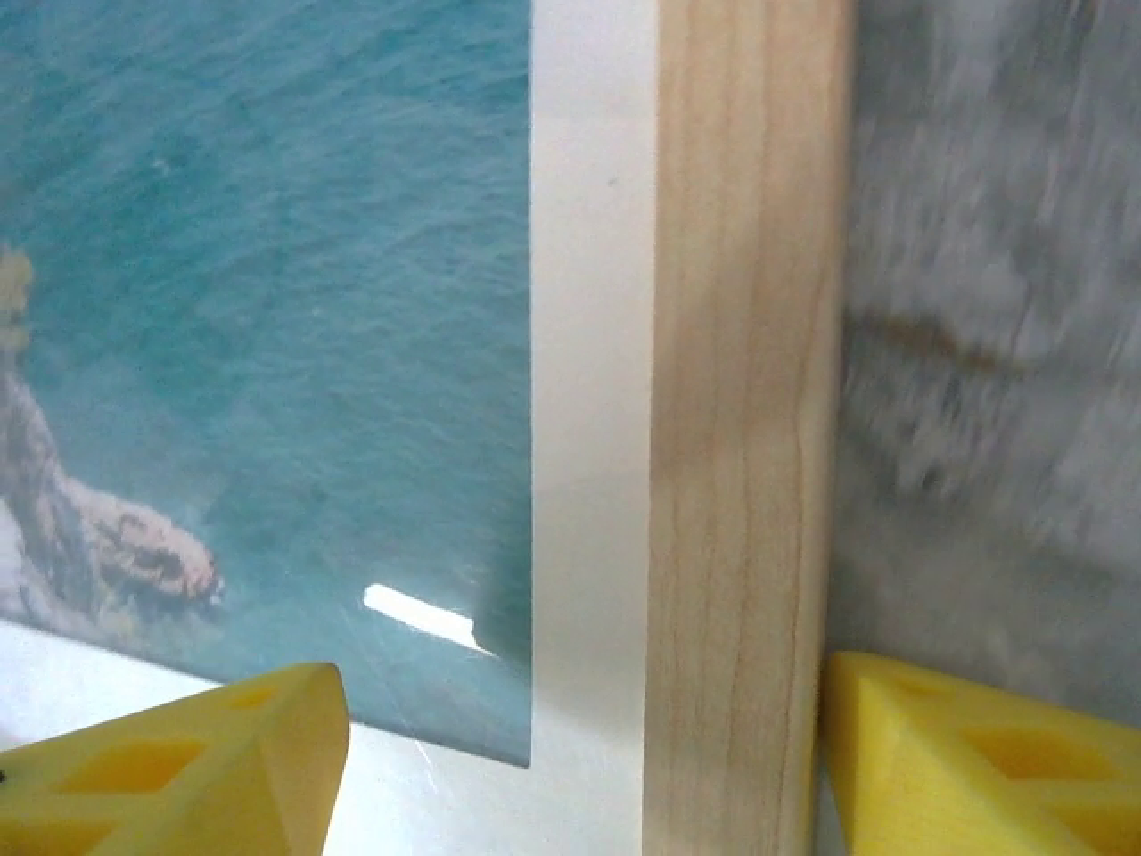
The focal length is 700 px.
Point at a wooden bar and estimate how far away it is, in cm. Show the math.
Position in the image: (755, 84)
Edge pixels: (653, 425), (833, 428)
Apparent size = √((833 - 653)² + (428 - 425)²) = 180 px
Real size ≈ 2.1 cm
Distance from the camera = focal length × real size / apparent size = 700 × 2.1 / 180 = 8.2 cm
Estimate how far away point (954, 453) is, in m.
0.086
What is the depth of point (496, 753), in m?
0.120
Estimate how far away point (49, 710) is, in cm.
17.2
